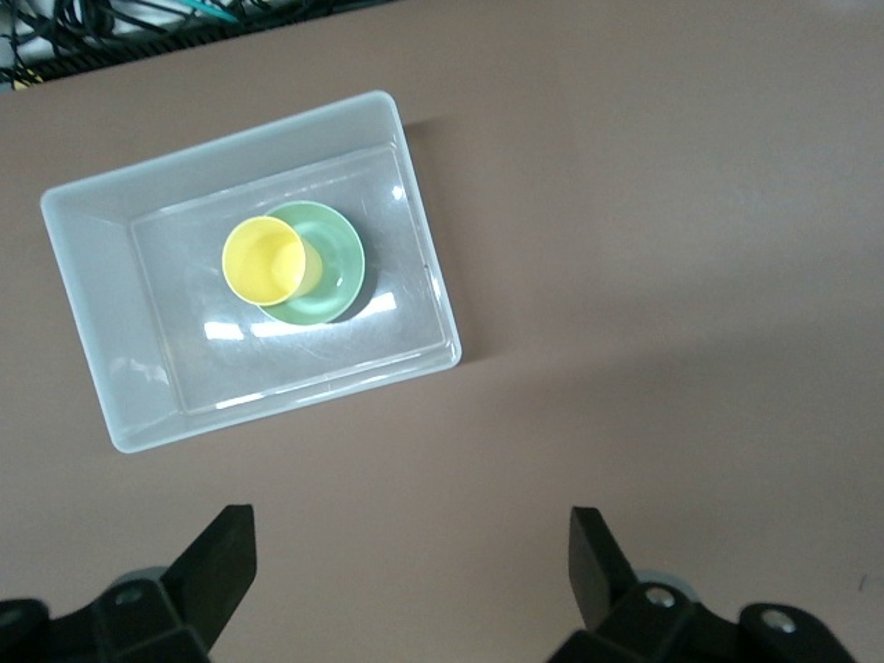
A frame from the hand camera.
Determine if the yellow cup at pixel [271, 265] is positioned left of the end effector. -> yep
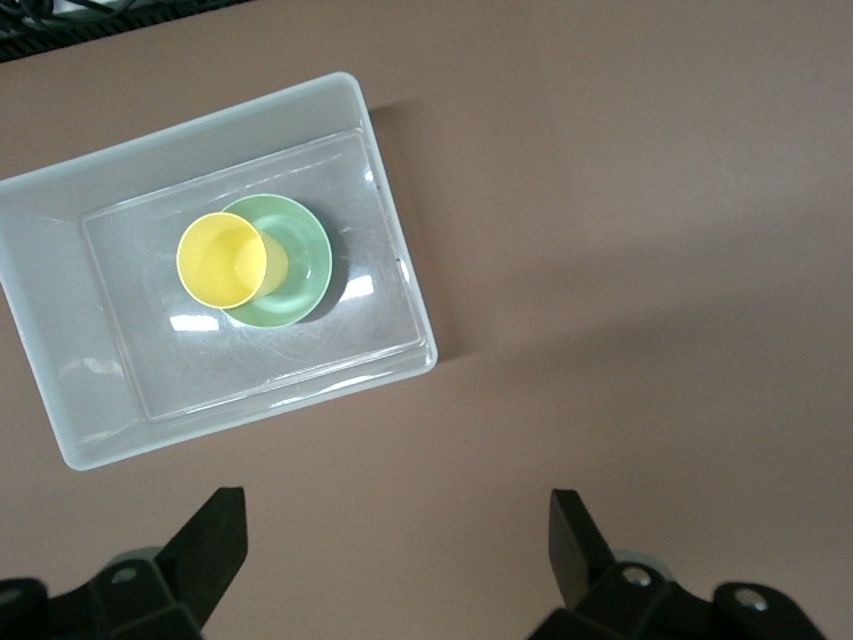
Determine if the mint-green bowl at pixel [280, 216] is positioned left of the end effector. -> yep
